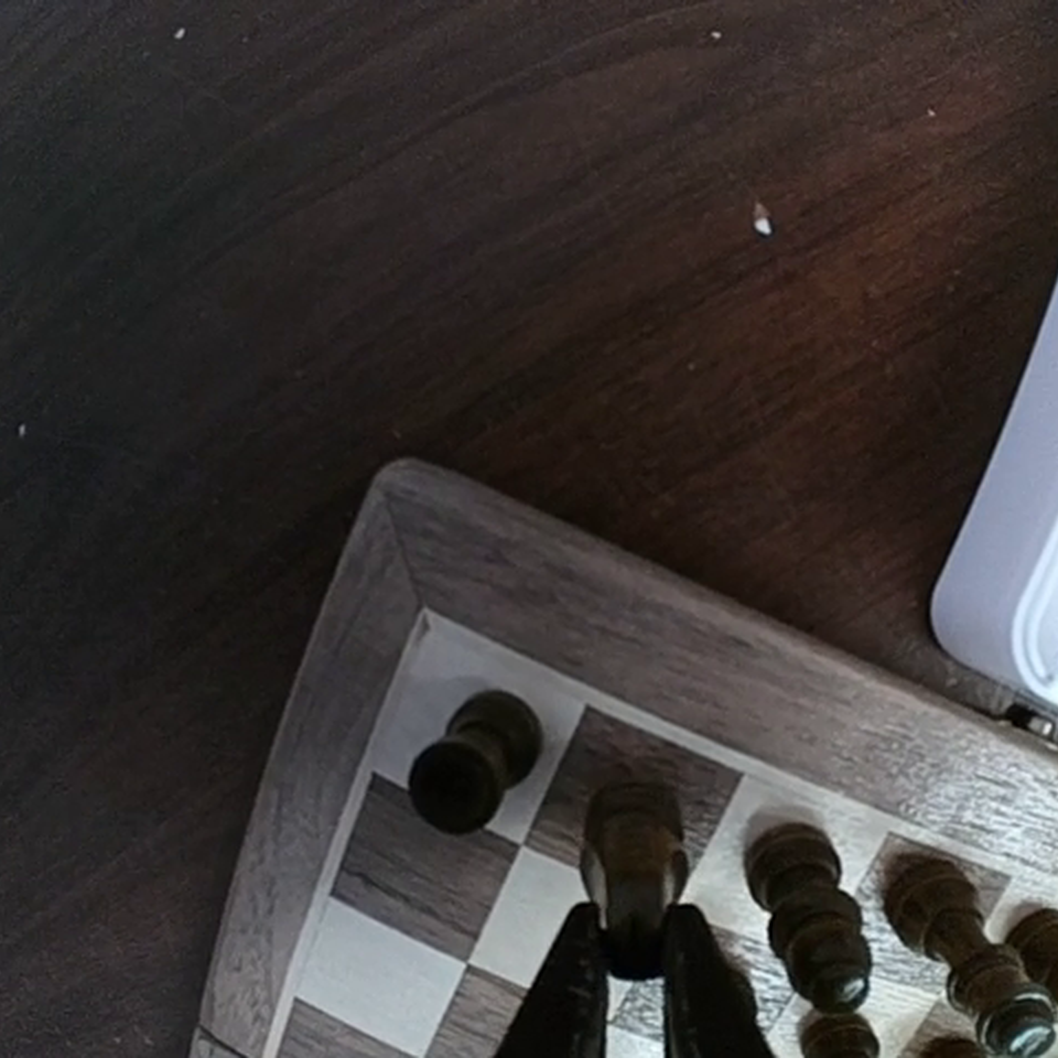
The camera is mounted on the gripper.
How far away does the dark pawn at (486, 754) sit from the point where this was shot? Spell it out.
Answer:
Four inches.
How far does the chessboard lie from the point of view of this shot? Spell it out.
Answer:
Five inches.
